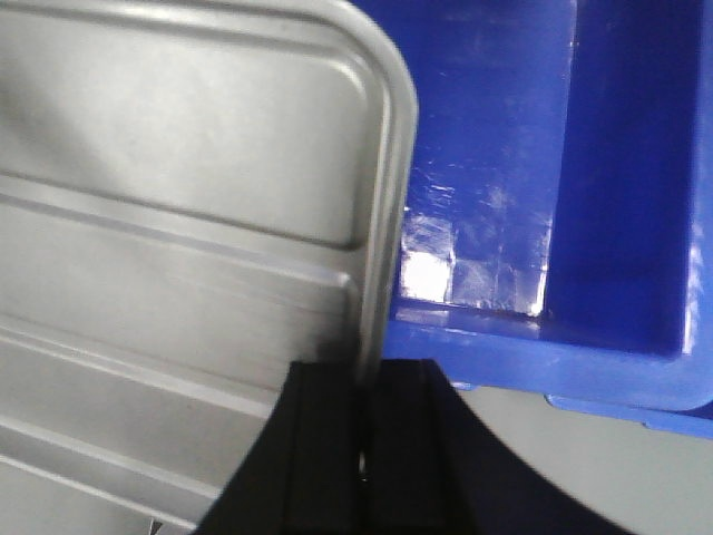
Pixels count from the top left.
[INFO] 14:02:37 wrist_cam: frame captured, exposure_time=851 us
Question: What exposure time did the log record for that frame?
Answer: The log recorded an exposure time of 851 us.

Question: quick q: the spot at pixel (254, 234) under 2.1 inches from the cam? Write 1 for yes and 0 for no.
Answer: 0

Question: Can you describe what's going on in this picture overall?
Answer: A silver-grey tray with raised ridges fills the left side, next to a glossy blue bin on the right. Both seem to sit on a plain greyish surface. A dark, blurry shape, likely part of the gripper, pokes in from the bottom.

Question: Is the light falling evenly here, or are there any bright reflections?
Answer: It's uneven, with a bright, glaring reflection on one of the shiny surfaces.

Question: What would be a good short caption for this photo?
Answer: Silver tray beside a blue bin

